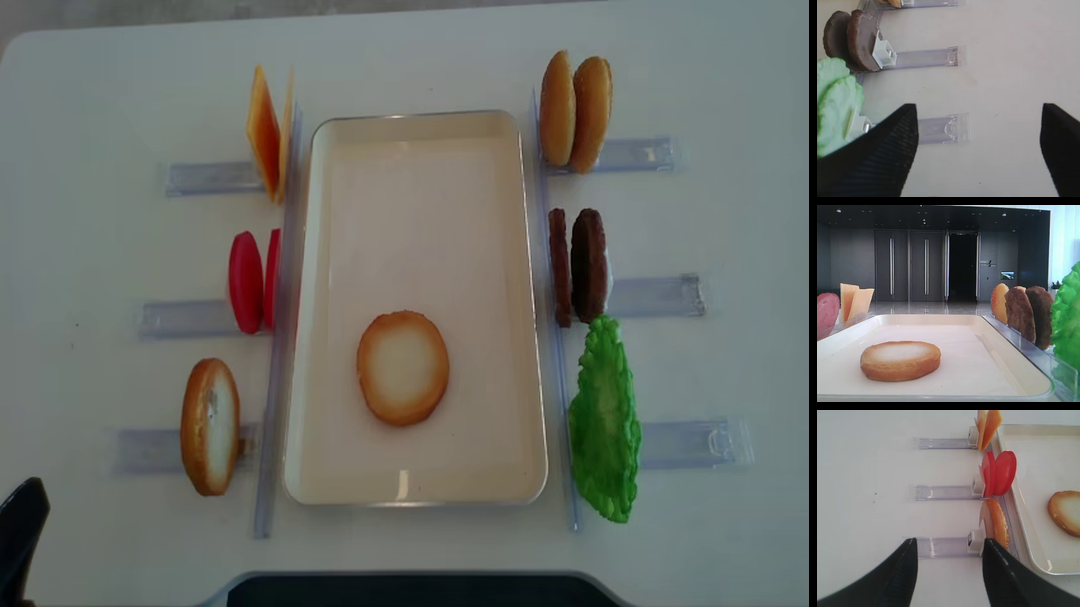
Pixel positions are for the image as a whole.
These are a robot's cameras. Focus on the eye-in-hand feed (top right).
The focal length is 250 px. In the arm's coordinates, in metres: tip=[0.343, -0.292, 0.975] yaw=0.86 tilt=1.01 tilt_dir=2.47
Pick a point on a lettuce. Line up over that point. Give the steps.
Lettuce: pixel (834, 102)
Where the gripper would land: (988, 194)
Gap right in the picture ≈ -0.159 m
Gap up in the picture ≈ 0.074 m
Picture right, in the arm's axes = (cos(yaw), sin(yaw)) = (cos(0.86), sin(0.86)) = (0.652, 0.758)
Picture up, in the arm's axes = (-sin(yaw), cos(yaw)) = (-0.758, 0.652)
Move = gap right × picture right + gap up × picture up = -0.159 × (0.652, 0.758) + 0.074 × (-0.758, 0.652) = (-0.160, -0.072) m
Target = tip + move = (0.343, -0.292) + (-0.160, -0.072) = (0.183, -0.364) m
Distance to move = √((-0.160)² + (-0.072)²) = 0.175 m
Lined up already (within 0.02 m)? 0.175 ≥ 0.02, so no
